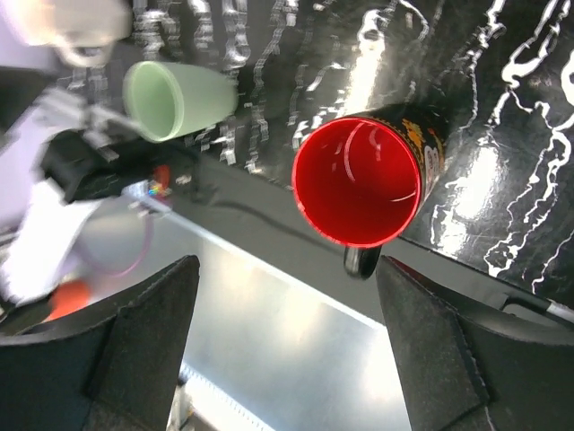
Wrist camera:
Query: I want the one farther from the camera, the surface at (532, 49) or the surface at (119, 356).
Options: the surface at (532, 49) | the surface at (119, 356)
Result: the surface at (532, 49)
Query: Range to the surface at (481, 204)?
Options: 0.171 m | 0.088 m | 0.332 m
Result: 0.332 m
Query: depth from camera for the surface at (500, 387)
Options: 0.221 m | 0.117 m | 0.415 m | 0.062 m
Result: 0.062 m
